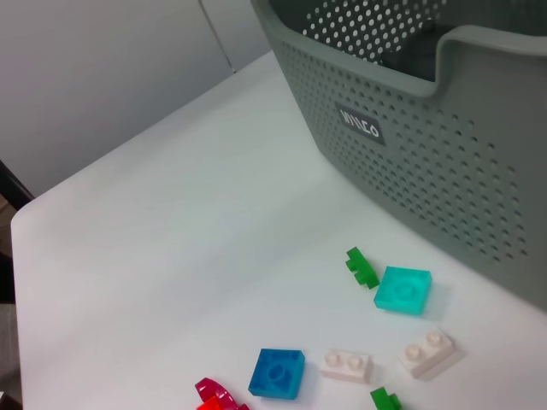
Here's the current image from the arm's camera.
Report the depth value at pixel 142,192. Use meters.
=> The camera is 0.618 m from pixel 142,192.
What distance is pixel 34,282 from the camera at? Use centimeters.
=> Approximately 57.1 cm.
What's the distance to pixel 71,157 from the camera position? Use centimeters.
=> Around 84.6 cm.
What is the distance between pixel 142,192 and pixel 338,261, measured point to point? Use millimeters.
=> Roughly 298 mm.
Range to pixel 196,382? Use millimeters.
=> About 389 mm.
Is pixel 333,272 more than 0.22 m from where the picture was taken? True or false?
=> true
